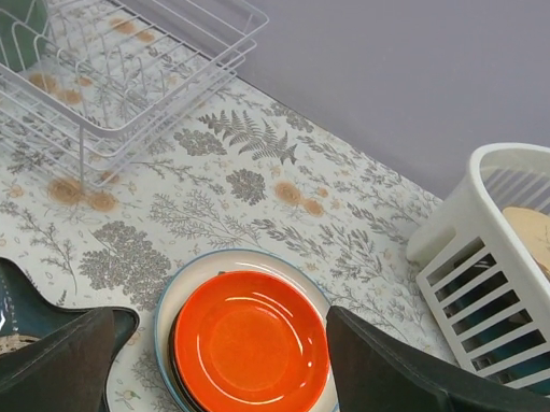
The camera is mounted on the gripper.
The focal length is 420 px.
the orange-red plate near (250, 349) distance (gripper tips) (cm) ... 26.4
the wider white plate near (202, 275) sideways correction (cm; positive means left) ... +2.1
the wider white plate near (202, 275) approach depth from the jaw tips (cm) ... 19.5
